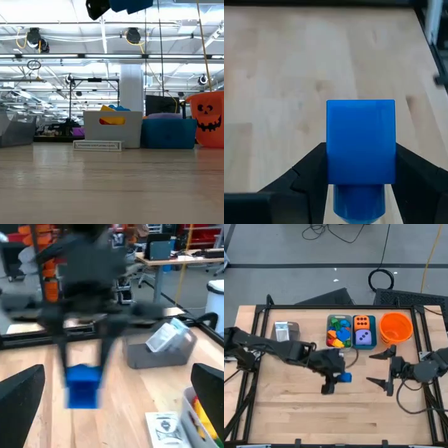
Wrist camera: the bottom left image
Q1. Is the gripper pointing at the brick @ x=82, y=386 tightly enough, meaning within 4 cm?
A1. No

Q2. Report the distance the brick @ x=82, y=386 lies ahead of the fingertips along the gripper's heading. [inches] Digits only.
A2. 2.9

